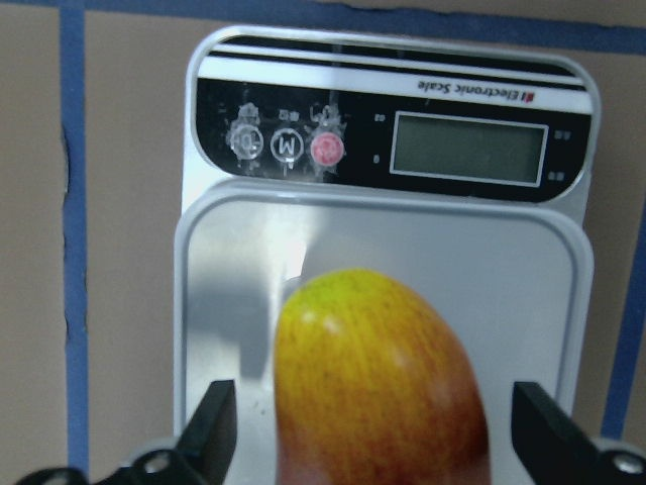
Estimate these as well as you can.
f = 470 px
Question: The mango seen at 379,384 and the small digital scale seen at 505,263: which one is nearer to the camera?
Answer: The mango sits closer.

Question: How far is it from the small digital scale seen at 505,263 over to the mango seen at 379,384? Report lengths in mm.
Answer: Around 74 millimetres.

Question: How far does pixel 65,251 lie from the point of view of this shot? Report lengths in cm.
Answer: The camera is 20.2 centimetres from pixel 65,251.

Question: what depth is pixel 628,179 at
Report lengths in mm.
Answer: That's 196 millimetres.

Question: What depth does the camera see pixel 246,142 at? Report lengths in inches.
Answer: 6.6 inches or so.

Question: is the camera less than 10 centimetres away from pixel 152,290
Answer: Nope

